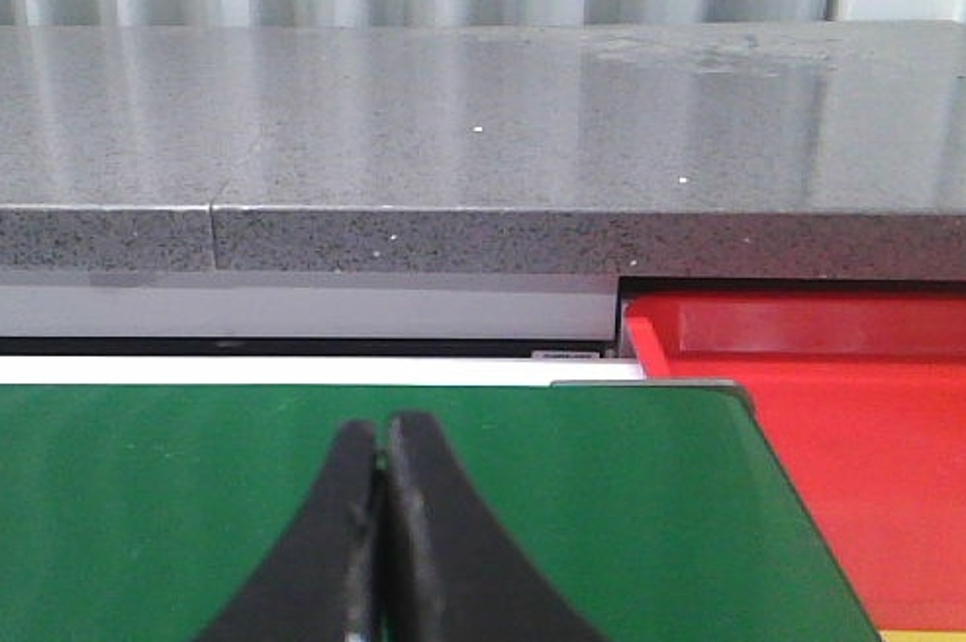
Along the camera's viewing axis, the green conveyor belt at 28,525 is 31.6 cm out.
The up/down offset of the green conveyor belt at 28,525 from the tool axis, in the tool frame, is 13.0 cm down.
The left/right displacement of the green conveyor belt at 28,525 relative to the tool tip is 11.9 cm to the left.
